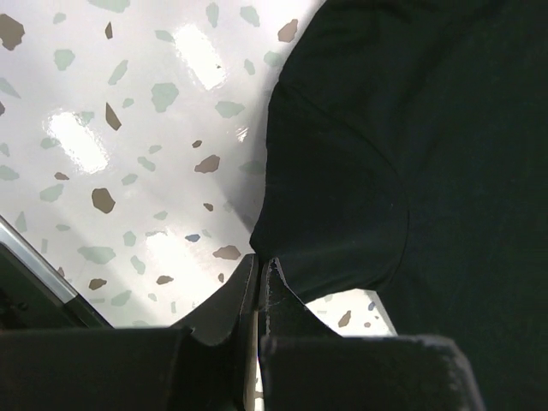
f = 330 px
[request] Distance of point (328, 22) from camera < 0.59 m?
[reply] yes
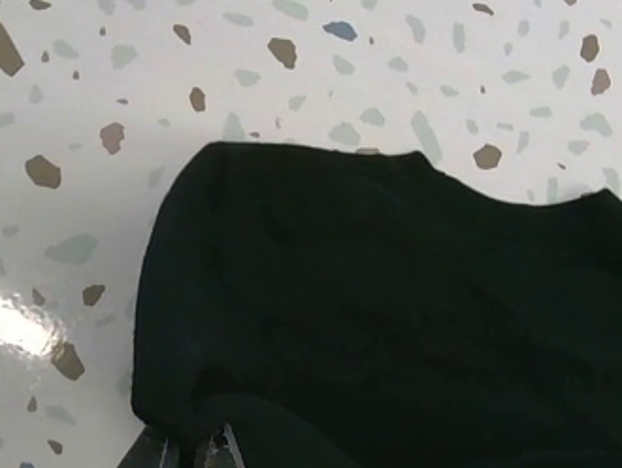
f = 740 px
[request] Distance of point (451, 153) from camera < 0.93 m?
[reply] yes
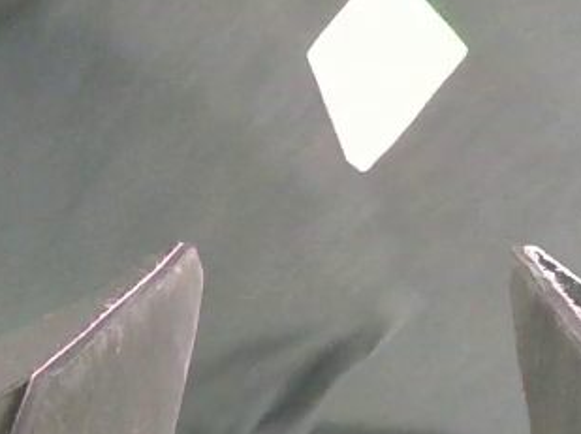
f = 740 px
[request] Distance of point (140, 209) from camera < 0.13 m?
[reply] no
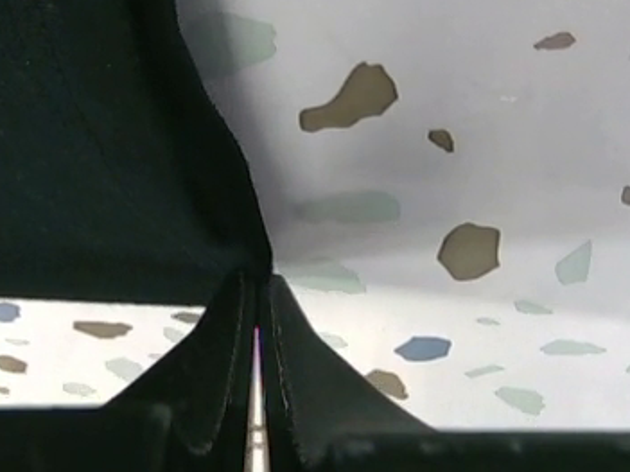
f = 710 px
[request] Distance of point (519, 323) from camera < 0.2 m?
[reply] yes
